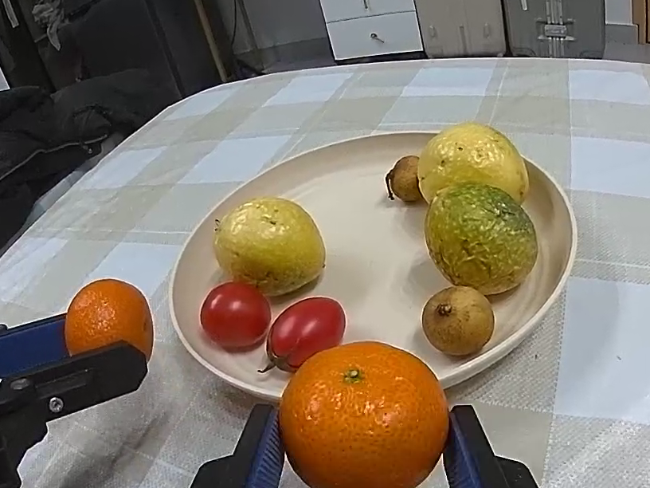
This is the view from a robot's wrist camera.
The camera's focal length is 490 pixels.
The camera is separated from the plate by 250 mm.
The image puts the wrinkled green-yellow fruit @ (270, 244) at a depth of 221 mm.
The estimated width of the wrinkled green-yellow fruit @ (270, 244) is 49 mm.
